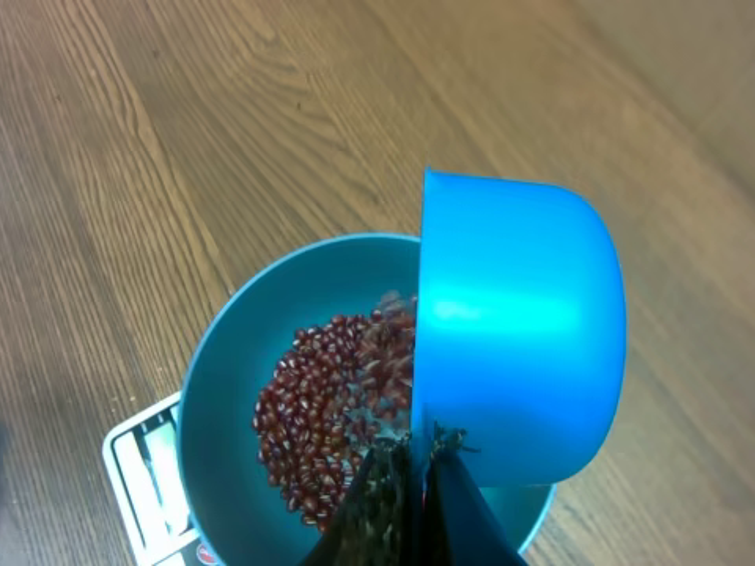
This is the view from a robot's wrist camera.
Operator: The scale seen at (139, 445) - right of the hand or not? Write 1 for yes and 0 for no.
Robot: 0
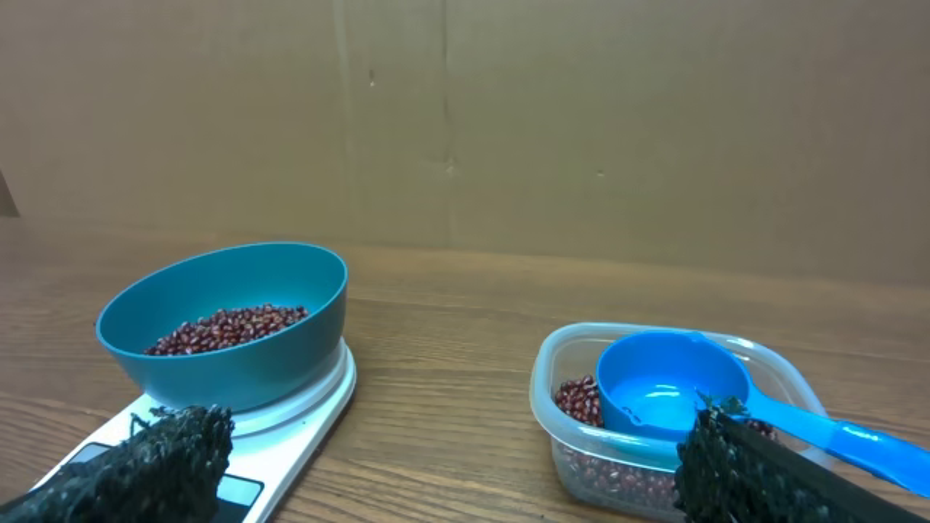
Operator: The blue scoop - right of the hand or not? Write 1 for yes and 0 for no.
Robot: 1
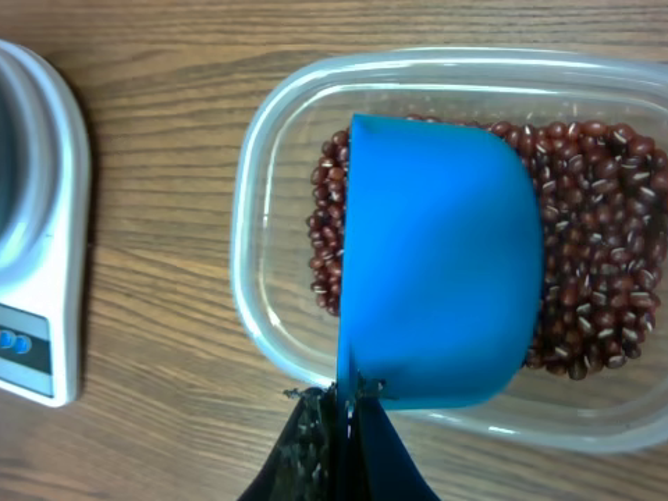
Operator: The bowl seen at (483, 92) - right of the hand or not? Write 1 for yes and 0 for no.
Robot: 1
